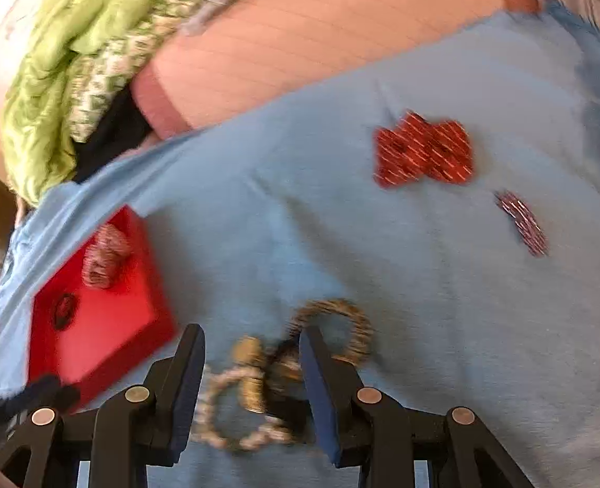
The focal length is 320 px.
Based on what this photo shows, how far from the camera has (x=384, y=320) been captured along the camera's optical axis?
0.209m

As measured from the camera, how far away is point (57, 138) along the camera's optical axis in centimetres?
57.3

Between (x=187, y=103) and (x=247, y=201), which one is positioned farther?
(x=187, y=103)

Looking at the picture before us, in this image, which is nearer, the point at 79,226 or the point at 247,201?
the point at 247,201

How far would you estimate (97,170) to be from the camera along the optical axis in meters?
0.608

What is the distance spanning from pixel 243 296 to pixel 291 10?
0.441 metres

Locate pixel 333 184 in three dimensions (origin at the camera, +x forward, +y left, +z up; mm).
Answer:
(307, -33, 57)

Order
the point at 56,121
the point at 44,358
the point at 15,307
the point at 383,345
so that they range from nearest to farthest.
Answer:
the point at 383,345 < the point at 44,358 < the point at 15,307 < the point at 56,121

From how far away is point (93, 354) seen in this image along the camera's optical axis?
0.300 meters

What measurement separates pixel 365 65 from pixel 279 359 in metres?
0.437

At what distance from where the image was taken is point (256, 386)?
204 mm

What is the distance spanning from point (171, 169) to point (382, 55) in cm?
39.7

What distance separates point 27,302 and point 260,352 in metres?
0.510

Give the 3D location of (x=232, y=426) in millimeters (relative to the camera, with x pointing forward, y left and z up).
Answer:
(202, 45, -132)

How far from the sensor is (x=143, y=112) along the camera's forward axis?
565 millimetres

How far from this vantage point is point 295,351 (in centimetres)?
20.7

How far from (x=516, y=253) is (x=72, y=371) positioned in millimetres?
466

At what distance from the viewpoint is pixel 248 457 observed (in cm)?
18.3

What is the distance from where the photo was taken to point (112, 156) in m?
0.612

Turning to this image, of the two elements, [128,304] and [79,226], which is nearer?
[128,304]

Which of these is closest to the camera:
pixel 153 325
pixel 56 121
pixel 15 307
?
pixel 153 325

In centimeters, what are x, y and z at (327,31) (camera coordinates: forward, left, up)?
(42.7, -5.6, 33.4)

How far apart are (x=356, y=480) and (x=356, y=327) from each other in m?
0.098
